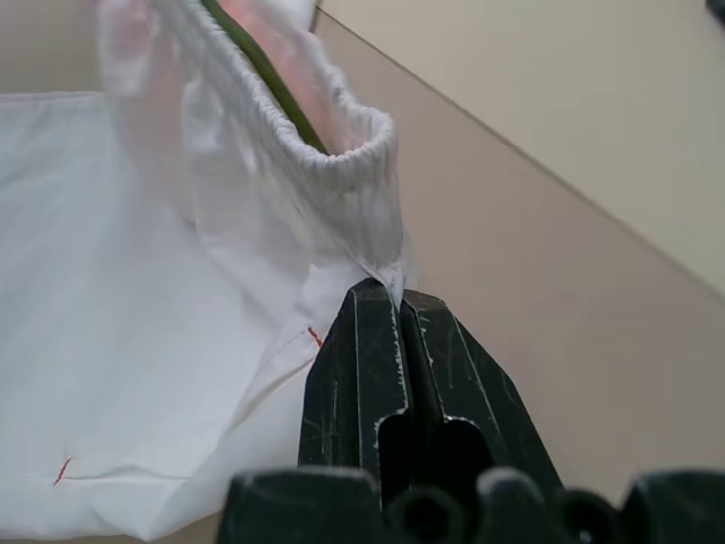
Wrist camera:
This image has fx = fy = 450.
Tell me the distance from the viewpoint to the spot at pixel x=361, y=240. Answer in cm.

8.6 centimeters or so.

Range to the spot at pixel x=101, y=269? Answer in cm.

That's 22.5 centimeters.

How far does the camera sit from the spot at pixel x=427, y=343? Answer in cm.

6.8 centimeters from the camera.

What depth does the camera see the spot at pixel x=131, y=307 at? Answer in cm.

About 21.5 centimeters.

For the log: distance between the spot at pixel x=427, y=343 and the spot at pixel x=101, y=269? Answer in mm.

I get 210 millimeters.

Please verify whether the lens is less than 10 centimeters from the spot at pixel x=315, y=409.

Yes

